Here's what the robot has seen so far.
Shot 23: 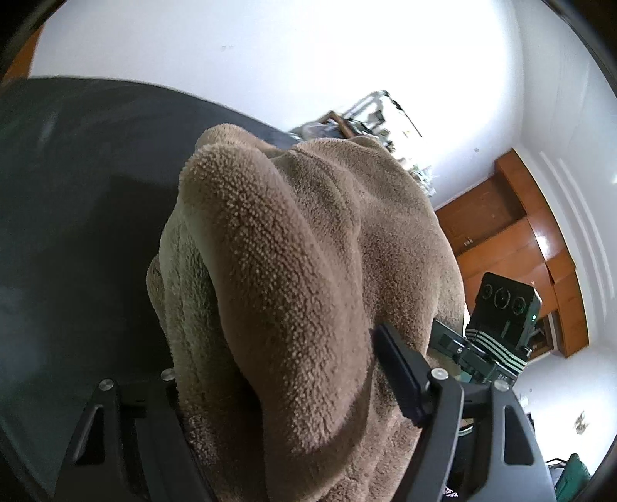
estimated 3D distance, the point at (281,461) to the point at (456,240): 4.16 m
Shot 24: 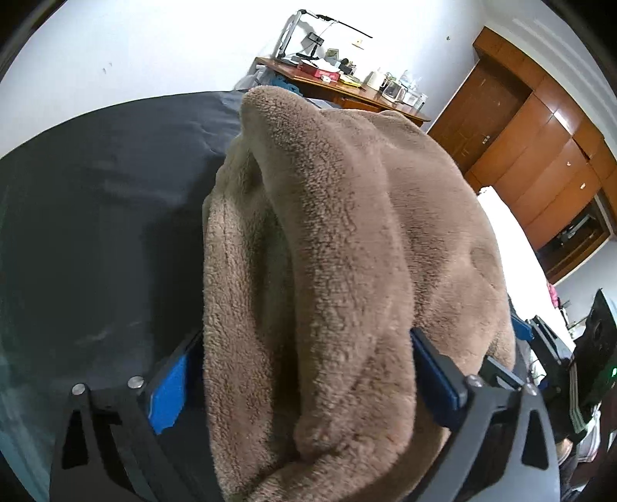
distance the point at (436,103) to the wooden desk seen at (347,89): 2.18 m
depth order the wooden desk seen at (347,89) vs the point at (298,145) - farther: the wooden desk seen at (347,89)
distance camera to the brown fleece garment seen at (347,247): 0.08 m
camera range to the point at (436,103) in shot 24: 2.39 m
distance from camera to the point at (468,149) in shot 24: 2.53 m
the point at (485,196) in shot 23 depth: 3.06 m
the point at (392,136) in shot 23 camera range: 1.92 m
